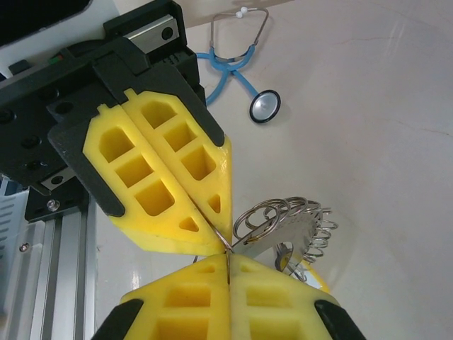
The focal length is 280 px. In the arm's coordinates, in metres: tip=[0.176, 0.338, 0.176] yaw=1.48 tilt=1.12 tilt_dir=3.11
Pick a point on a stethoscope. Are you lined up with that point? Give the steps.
Stethoscope: at (263, 106)
Where the gripper would land if lowered straight down: (249, 334)
Gap right in the image ≈ 0.028 m
Gap up in the image ≈ 0.254 m
Image right, in the arm's axes = (cos(yaw), sin(yaw)) = (cos(1.48), sin(1.48)) = (0.091, 0.996)
Image up, in the arm's axes = (-sin(yaw), cos(yaw)) = (-0.996, 0.091)
Move = gap right × image right + gap up × image up = 0.028 × (0.091, 0.996) + 0.254 × (-0.996, 0.091) = (-0.250, 0.051) m
Target = tip + move = (0.176, 0.338) + (-0.250, 0.051) = (-0.074, 0.389) m
Length of the move = √((-0.250)² + 0.051²) = 0.255 m
Lined up (within 0.02 m)? 0.255 ≥ 0.02, so no
